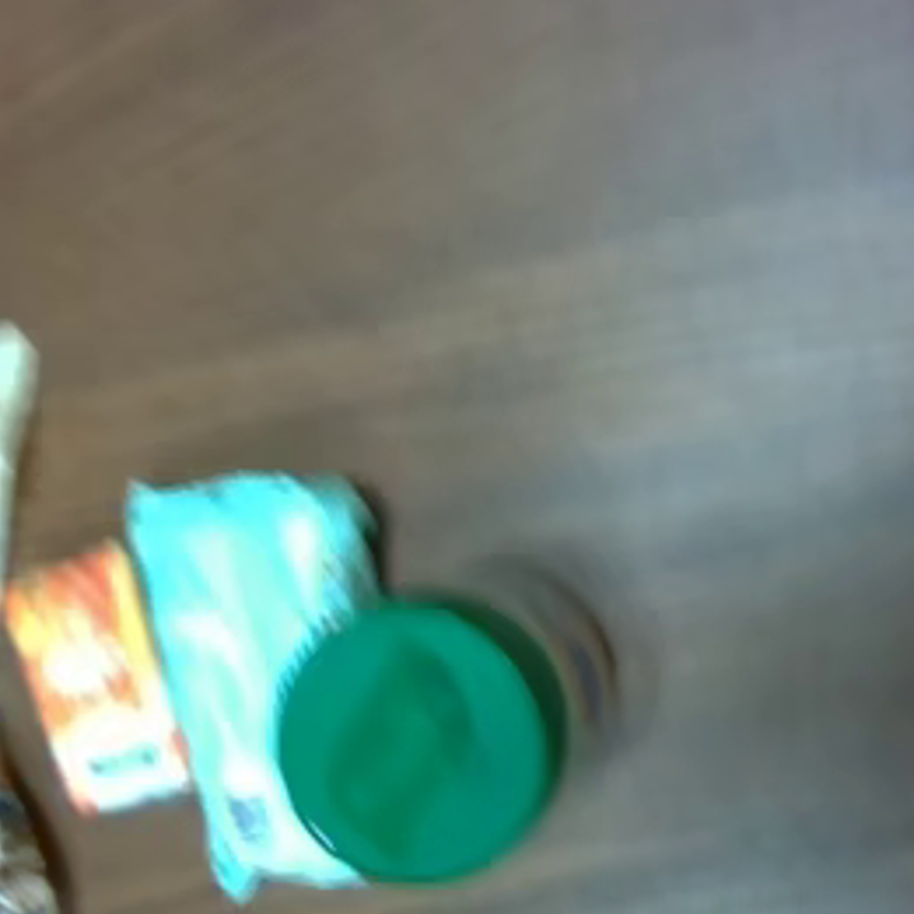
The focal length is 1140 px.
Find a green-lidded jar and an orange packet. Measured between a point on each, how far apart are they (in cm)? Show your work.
Green-lidded jar: pixel (442, 712), depth ≈ 25.0 cm
Orange packet: pixel (78, 625), depth ≈ 35.3 cm
Offset in the image plane ≈ 10.8 cm
Depth offset = 35.3 - 25.0 = 10.3 cm
Straight-line distance = sqrt(offset in the image plane^2 + depth offset^2) = sqrt(10.8^2 + 10.3^2) = 14.9 cm
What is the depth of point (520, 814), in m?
0.245
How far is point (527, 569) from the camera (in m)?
0.324
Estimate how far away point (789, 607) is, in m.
0.298
